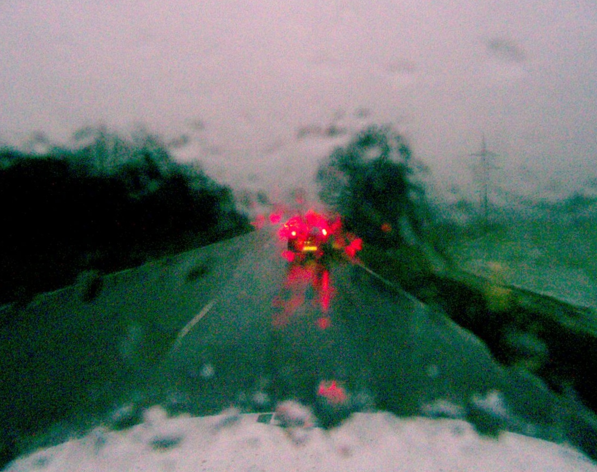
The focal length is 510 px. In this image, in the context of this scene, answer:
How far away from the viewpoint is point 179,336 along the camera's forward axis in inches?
271

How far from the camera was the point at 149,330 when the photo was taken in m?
7.31

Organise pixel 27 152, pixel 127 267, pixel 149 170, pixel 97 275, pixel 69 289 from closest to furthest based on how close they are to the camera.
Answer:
1. pixel 69 289
2. pixel 97 275
3. pixel 127 267
4. pixel 27 152
5. pixel 149 170

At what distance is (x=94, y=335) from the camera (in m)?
7.09

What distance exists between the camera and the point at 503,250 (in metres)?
8.37

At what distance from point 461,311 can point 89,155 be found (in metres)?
28.7

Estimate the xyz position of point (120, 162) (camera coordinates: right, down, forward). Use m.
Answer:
(-11.46, -4.69, 32.70)

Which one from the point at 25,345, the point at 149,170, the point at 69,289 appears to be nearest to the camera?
the point at 25,345

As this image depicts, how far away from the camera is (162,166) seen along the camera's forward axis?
42.2 m

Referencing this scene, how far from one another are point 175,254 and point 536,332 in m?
19.1

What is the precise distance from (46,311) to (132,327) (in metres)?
2.44

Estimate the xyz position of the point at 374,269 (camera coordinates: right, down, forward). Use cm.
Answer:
(230, 101, 1571)

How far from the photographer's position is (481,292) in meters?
9.68

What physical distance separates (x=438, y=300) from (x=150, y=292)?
233 inches

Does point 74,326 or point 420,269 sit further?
point 420,269

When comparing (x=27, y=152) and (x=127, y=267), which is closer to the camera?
(x=127, y=267)

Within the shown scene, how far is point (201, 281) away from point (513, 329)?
845 cm

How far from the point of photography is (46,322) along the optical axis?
8.10 meters

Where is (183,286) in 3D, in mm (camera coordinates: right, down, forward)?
(-2780, 1194, 12381)

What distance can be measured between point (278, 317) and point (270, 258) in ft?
34.8

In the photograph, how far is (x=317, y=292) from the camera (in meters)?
18.7

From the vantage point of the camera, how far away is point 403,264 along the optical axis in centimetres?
1577

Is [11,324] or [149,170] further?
[149,170]
